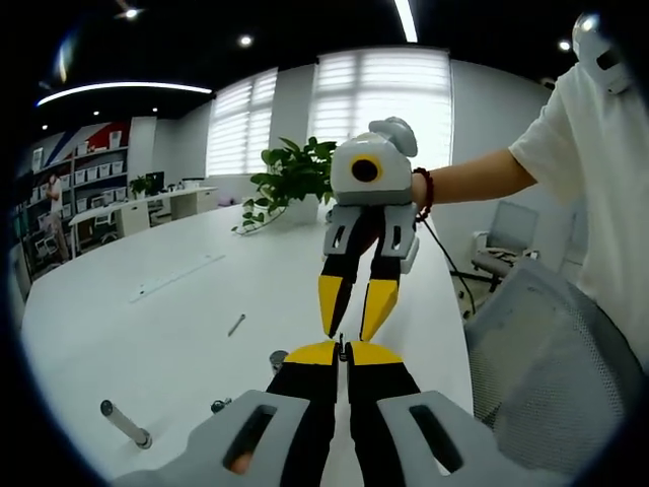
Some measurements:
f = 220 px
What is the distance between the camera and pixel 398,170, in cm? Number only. 17.0
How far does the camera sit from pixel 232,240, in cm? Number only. 62.6
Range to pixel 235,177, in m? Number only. 3.183
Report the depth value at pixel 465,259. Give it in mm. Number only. 2128
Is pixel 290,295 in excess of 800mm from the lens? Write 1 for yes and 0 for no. 0
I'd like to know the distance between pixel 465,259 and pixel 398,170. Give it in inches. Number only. 95.0
